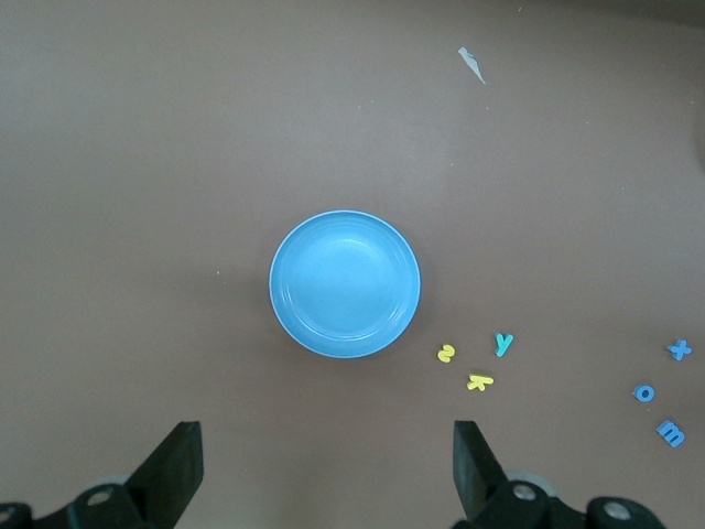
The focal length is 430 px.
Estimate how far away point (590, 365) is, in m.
0.607
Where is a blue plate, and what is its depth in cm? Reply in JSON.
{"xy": [344, 276], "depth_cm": 57.8}
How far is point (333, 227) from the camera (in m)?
0.563
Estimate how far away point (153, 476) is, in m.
0.114
